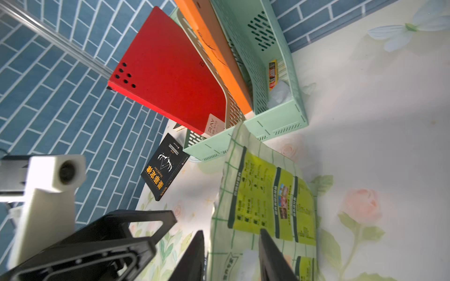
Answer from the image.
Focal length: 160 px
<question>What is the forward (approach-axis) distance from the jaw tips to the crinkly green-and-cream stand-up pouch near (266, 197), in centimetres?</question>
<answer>7.0</answer>
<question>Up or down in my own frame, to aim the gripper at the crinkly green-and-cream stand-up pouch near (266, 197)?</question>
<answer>down</answer>
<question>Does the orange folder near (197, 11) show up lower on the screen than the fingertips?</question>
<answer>no</answer>
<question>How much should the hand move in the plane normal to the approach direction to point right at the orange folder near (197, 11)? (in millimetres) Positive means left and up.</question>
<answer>+40, +142</answer>
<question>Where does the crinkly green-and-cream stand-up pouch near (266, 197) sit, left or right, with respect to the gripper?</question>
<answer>right</answer>
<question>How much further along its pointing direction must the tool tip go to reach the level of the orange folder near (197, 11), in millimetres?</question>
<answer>192</answer>
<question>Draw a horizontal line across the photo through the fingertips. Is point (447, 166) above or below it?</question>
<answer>above</answer>
